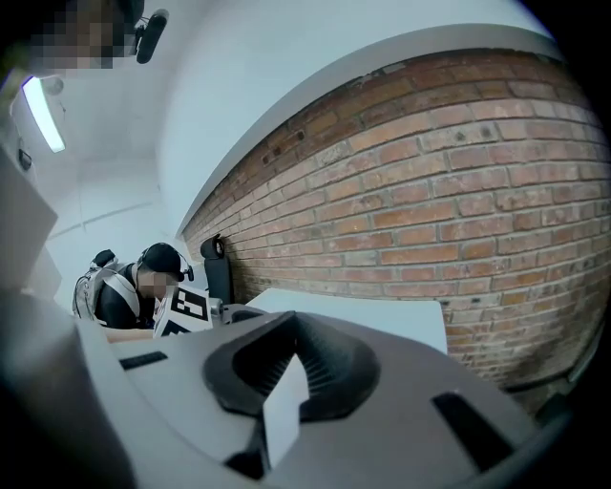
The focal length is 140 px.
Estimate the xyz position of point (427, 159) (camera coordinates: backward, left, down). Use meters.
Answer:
(-0.264, -0.312, -0.211)

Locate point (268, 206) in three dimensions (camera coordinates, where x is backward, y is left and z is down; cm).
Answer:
(-62.4, 15.0, -16.7)

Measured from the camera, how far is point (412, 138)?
0.264 m

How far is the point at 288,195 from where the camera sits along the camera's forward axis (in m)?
0.542

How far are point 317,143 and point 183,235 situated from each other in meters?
2.415

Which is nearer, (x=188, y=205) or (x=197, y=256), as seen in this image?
(x=188, y=205)

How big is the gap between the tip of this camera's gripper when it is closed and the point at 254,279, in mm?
865

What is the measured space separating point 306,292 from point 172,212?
1.858 meters

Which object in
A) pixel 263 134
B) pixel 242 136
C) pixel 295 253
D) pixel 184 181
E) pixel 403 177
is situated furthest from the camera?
pixel 184 181

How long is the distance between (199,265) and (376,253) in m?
1.329

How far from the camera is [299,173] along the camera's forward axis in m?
0.486

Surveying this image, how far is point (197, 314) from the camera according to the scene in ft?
0.498

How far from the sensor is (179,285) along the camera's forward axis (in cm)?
16.8

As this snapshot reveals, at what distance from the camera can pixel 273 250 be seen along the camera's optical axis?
0.696 meters

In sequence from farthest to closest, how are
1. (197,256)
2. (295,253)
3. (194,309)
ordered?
(197,256) > (295,253) > (194,309)

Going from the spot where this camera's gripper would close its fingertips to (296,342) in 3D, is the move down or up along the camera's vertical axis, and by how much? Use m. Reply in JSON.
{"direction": "down", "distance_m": 0.023}

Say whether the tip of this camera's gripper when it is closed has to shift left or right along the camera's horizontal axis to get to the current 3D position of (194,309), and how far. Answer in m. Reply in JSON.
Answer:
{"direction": "left", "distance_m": 0.135}

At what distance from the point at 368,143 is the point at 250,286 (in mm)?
1007

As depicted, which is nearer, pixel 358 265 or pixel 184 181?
pixel 358 265

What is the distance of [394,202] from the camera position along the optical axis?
1.143 ft

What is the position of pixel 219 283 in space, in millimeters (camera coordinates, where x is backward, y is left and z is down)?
(-904, 576, 271)

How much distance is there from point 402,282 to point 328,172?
41.8cm

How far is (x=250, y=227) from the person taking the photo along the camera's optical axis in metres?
0.751

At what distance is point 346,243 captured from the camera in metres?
0.472

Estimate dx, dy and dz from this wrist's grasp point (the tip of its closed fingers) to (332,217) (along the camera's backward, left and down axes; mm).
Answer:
(-362, -108, -142)

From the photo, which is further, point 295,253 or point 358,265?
point 295,253

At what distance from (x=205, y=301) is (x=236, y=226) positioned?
2.375ft
